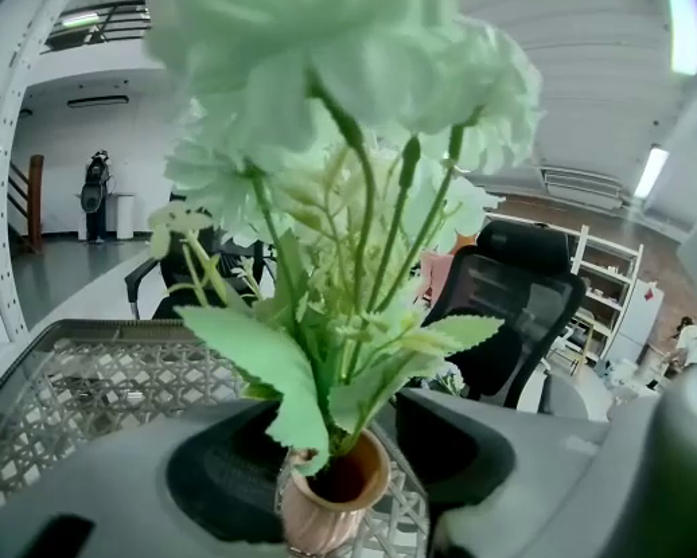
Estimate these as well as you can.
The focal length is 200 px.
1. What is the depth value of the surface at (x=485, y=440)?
49 mm.
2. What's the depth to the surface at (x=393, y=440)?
215 mm.
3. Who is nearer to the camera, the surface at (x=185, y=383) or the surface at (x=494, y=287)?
The surface at (x=185, y=383).
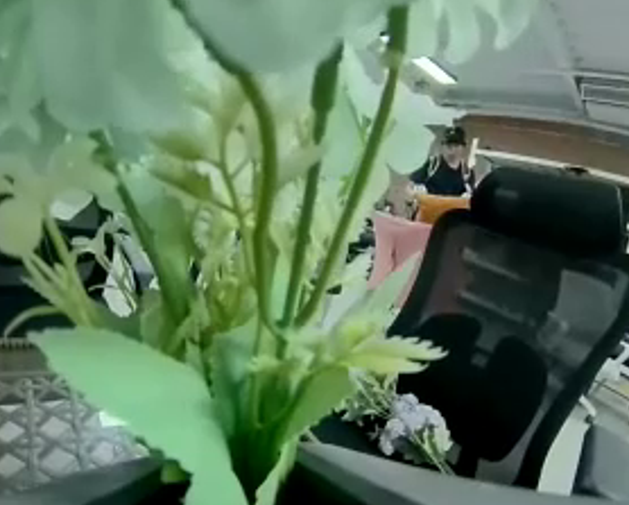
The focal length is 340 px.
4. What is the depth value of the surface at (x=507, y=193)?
820 mm.
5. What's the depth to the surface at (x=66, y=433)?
227 mm.
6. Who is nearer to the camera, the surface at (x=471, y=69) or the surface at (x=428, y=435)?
The surface at (x=428, y=435).
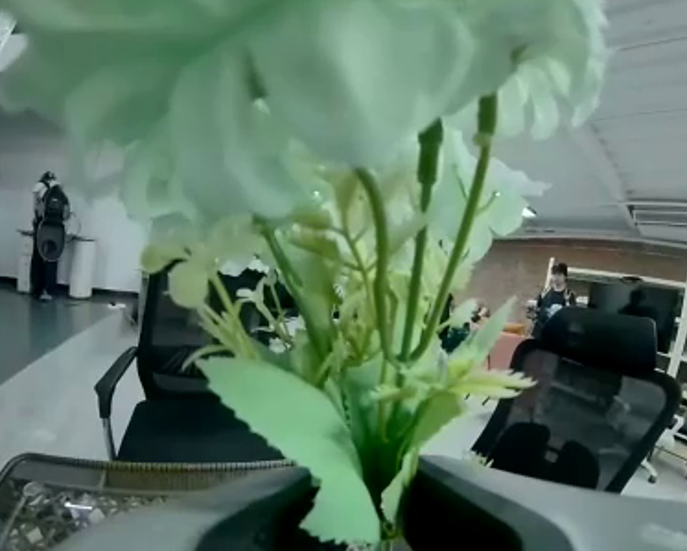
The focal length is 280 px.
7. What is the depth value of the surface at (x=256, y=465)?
416 mm.
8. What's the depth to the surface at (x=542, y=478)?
504 mm.
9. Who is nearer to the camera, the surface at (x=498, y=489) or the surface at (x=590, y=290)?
The surface at (x=498, y=489).
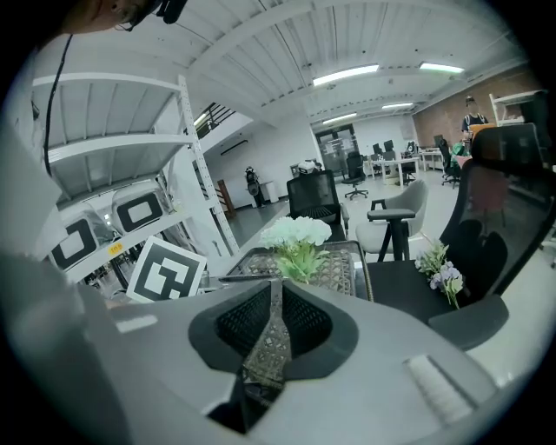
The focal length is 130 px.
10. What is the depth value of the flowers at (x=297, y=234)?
248 mm.
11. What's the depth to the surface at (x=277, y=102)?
2620 mm.
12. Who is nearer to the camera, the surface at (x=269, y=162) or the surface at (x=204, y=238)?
The surface at (x=204, y=238).
